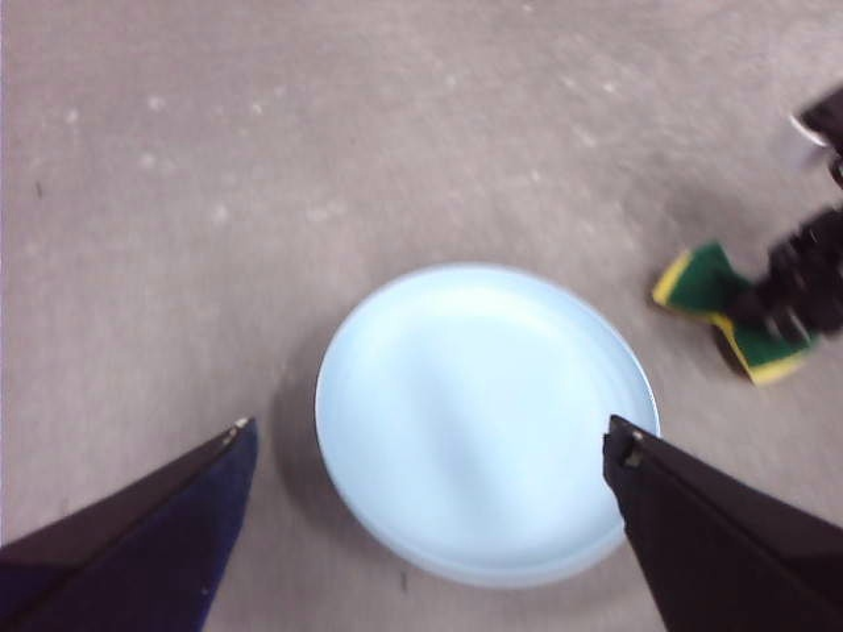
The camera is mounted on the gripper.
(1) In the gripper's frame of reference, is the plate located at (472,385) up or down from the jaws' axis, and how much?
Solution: The gripper should go 10.1 centimeters down.
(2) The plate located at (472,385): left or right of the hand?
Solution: It's right for the plate.
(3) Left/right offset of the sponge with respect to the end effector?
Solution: It comes to 18.8 centimeters to the right.
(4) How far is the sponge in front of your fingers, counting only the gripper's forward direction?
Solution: 28.6 centimeters from the fingertips.
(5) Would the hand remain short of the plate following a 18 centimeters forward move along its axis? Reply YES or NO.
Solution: YES
